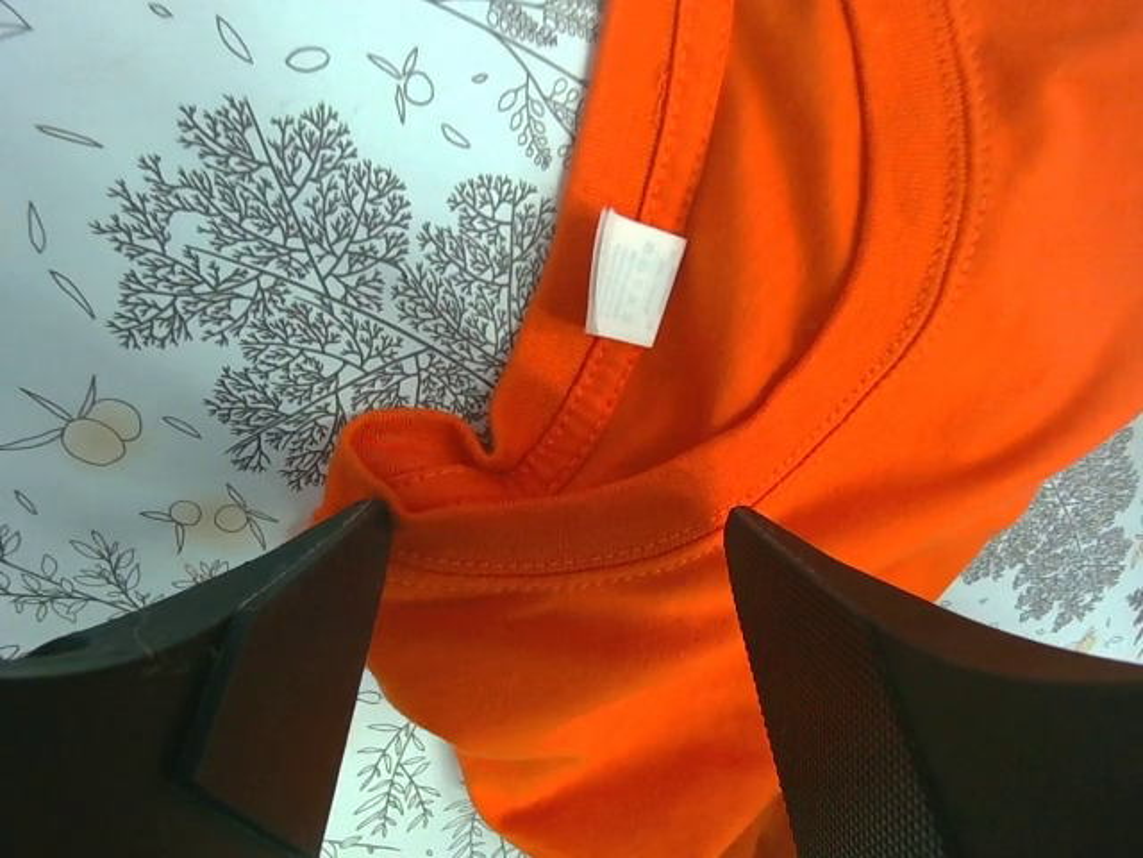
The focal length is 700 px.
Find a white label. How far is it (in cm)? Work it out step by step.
Position in the image: (636, 260)
Opposite edges: (609, 338), (645, 225)
Span in pixels = √((645 - 609)² + (338 - 225)²) = 119 px
Actual span ≈ 2.5 cm
Depth = focal length · actual span / span in pixels = 700 · 2.5 / 119 = 14.7 cm
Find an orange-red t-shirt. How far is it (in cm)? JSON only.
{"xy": [899, 183], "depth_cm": 14.1}
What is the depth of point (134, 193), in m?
0.123
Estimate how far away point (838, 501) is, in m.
0.165
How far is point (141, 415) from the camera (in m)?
0.137
